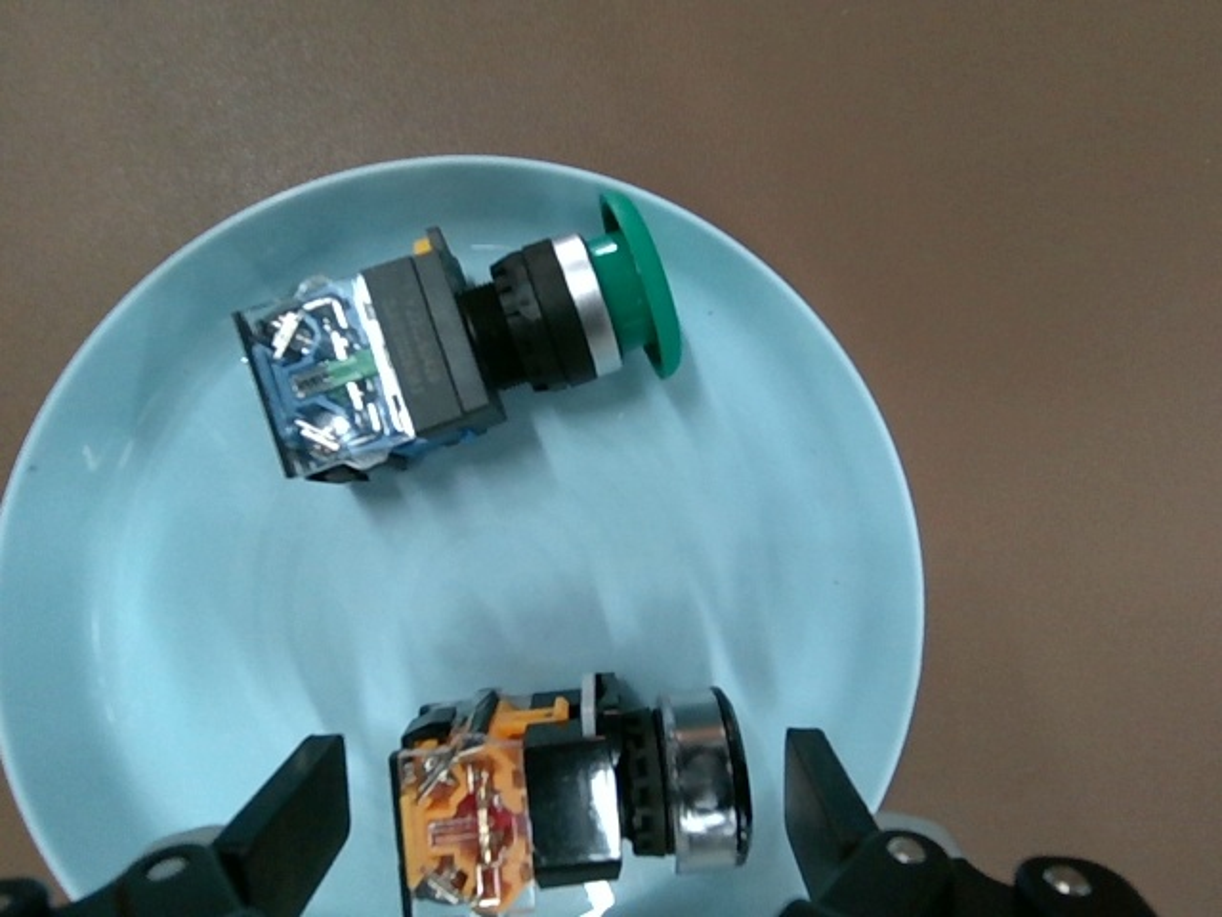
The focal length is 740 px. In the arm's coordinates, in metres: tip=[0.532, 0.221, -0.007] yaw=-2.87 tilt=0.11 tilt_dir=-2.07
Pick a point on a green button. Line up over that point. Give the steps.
Green button: at (440, 354)
Going straight down, the gripper lands at: (570, 746)
Offset right in the picture ≈ -0.022 m
Offset up in the picture ≈ 0.084 m
Picture right, in the arm's axes = (cos(yaw), sin(yaw)) = (cos(-2.87), sin(-2.87)) = (-0.963, -0.268)
Picture up, in the arm's axes = (-sin(yaw), cos(yaw)) = (0.268, -0.963)
Move = offset right × picture right + offset up × picture up = -0.022 × (-0.963, -0.268) + 0.084 × (0.268, -0.963) = (0.044, -0.075) m
Target = tip + move = (0.532, 0.221) + (0.044, -0.075) = (0.576, 0.146) m
Distance to move = √(0.044² + (-0.075)²) = 0.087 m
Already lined up (within 0.02 m)? 0.087 ≥ 0.02, so no
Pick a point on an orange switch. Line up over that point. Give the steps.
Orange switch: at (554, 801)
Going straight down, the gripper lands at: (570, 746)
Offset right in the picture ≈ -0.003 m
Offset up in the picture ≈ 0.000 m
Picture right, in the arm's axes = (cos(yaw), sin(yaw)) = (cos(-2.87), sin(-2.87)) = (-0.963, -0.268)
Picture up, in the arm's axes = (-sin(yaw), cos(yaw)) = (0.268, -0.963)
Move = offset right × picture right + offset up × picture up = -0.003 × (-0.963, -0.268) + 0.000 × (0.268, -0.963) = (0.003, 0.001) m
Target = tip + move = (0.532, 0.221) + (0.003, 0.001) = (0.535, 0.222) m
Distance to move = √(0.003² + 0.001²) = 0.003 m
Already lined up (within 0.02 m)? 0.003 < 0.02, so yes
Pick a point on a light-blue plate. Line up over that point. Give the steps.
Light-blue plate: at (172, 631)
Going straight down, the gripper lands at: (570, 746)
Offset right in the picture ≈ -0.084 m
Offset up in the picture ≈ 0.029 m
Picture right, in the arm's axes = (cos(yaw), sin(yaw)) = (cos(-2.87), sin(-2.87)) = (-0.963, -0.268)
Picture up, in the arm's axes = (-sin(yaw), cos(yaw)) = (0.268, -0.963)
Move = offset right × picture right + offset up × picture up = -0.084 × (-0.963, -0.268) + 0.029 × (0.268, -0.963) = (0.089, -0.005) m
Target = tip + move = (0.532, 0.221) + (0.089, -0.005) = (0.621, 0.216) m
Distance to move = √(0.089² + (-0.005)²) = 0.089 m
Already lined up (within 0.02 m)? 0.089 ≥ 0.02, so no
